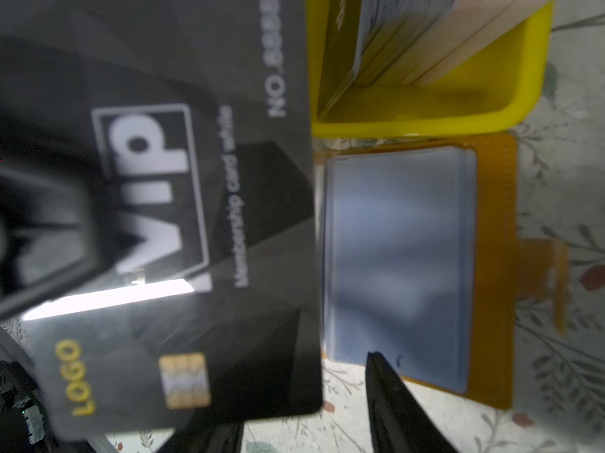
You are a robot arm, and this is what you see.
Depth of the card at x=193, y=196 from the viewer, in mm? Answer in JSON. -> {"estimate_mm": 43}
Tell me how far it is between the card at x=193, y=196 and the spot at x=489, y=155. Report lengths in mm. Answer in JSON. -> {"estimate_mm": 117}
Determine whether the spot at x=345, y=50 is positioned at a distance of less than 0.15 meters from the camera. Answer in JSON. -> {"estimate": true}
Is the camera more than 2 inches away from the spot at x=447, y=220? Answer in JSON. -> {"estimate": true}
